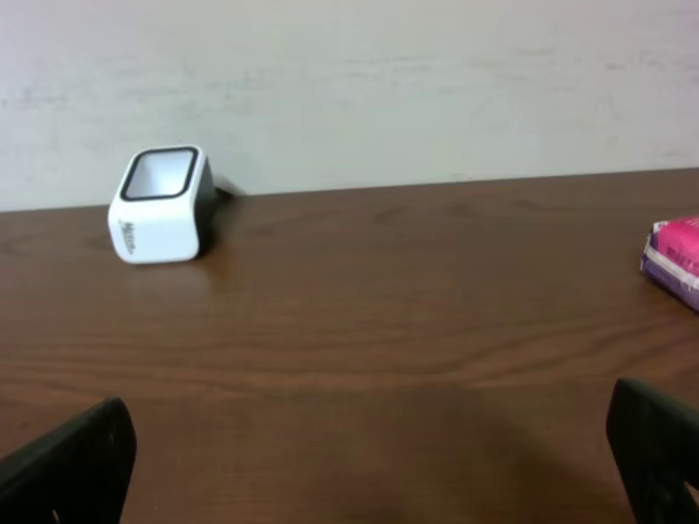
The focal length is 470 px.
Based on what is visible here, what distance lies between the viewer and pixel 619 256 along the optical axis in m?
0.434

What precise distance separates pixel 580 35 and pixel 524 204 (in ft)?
0.624

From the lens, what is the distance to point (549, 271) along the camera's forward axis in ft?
1.395

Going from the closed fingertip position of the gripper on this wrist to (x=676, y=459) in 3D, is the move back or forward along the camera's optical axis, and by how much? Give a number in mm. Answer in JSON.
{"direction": "back", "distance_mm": 20}

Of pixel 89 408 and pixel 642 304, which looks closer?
pixel 89 408

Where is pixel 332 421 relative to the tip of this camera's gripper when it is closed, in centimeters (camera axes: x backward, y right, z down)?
(-20.9, -1.2, 6.8)

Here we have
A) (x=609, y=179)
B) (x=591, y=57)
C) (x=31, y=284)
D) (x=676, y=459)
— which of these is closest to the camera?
(x=676, y=459)

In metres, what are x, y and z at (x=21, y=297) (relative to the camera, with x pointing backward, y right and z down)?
(-0.459, -0.318, 0.034)

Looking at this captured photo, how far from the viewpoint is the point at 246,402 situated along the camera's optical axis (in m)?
0.324

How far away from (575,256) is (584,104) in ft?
0.710

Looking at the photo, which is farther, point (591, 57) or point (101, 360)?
point (591, 57)

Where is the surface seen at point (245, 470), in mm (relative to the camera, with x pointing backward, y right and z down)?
(-279, -61, 123)

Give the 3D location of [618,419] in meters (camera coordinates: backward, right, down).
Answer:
(-0.092, 0.053, 0.031)

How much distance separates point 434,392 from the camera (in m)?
0.316

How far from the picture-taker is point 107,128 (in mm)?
576

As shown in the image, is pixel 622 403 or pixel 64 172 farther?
pixel 64 172

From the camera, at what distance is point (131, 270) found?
48.9cm

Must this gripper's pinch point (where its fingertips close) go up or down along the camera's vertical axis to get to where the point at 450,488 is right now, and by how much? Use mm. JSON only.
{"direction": "down", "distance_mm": 90}

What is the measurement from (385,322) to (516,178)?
32.3 cm

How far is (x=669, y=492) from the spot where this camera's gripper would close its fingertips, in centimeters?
5.6

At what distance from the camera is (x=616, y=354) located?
330mm

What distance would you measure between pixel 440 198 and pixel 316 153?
16.2cm

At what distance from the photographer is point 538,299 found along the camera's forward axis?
15.41 inches

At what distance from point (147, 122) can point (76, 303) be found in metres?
0.242

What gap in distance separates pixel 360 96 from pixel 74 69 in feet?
1.074

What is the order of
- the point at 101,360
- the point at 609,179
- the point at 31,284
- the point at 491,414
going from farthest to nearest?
the point at 609,179
the point at 31,284
the point at 101,360
the point at 491,414

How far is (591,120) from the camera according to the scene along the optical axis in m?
0.553
